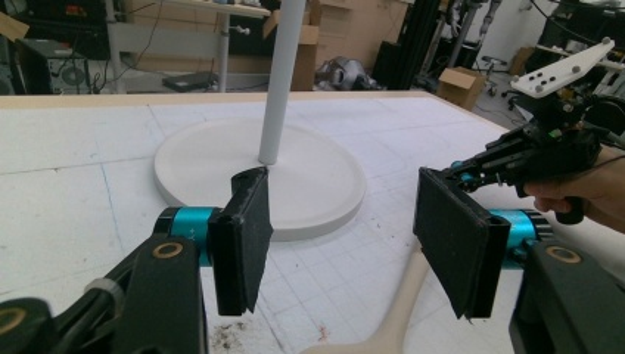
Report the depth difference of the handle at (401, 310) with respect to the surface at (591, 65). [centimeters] -5.2
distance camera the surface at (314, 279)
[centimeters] 22.8
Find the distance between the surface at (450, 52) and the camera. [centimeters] 349.9
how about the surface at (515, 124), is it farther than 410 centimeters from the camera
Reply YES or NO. NO
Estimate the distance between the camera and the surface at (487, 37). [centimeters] 359.6
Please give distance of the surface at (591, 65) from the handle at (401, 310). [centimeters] 26.2
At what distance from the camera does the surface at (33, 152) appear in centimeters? 28.6
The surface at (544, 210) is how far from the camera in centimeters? 34.0
